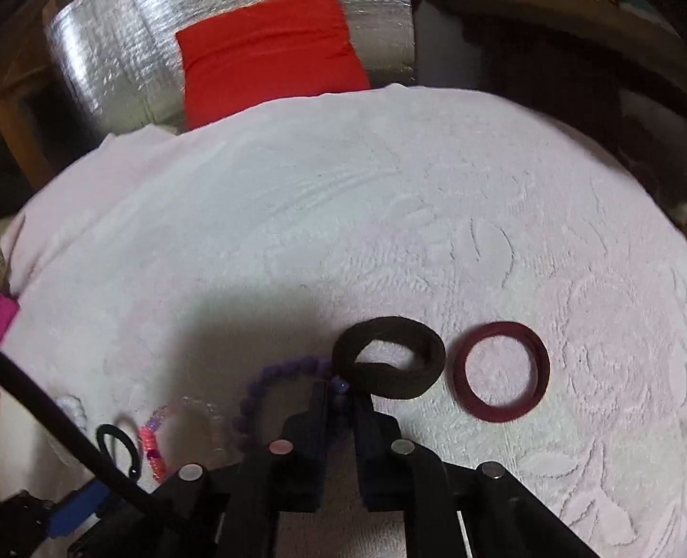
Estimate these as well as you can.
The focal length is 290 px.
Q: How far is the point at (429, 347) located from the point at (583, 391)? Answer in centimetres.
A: 9.3 centimetres
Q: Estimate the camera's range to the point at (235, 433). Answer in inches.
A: 4.6 inches
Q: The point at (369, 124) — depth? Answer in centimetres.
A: 31.2 centimetres
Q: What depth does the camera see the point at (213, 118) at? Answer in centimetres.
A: 48.9 centimetres
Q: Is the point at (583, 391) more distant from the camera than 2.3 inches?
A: yes
